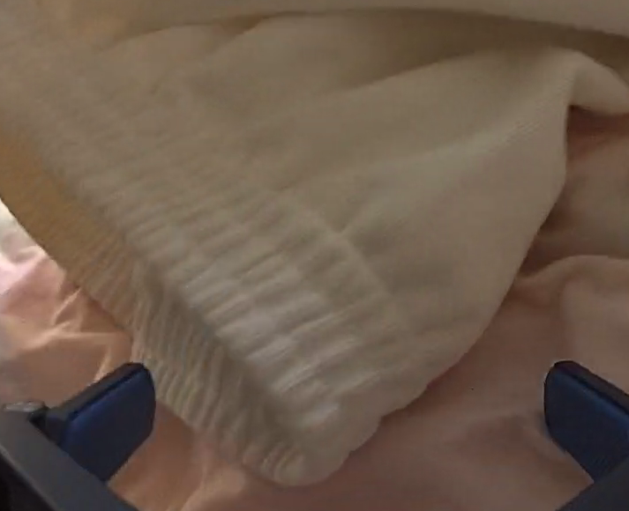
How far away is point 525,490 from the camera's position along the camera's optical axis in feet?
0.516

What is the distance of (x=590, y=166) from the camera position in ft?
0.721

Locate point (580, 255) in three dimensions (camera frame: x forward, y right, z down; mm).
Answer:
(193, 83, 1)

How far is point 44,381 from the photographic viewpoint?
0.268 metres

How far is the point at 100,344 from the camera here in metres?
0.267

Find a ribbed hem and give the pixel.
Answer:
(235, 277)

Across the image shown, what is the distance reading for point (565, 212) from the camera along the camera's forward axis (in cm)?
21.2

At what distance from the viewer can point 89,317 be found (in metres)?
0.283

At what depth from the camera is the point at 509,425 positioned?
0.171 metres

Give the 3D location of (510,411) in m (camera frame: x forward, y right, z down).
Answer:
(0.173, 0.054, 0.044)

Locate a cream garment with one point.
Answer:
(340,21)

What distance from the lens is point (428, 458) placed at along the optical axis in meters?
0.173
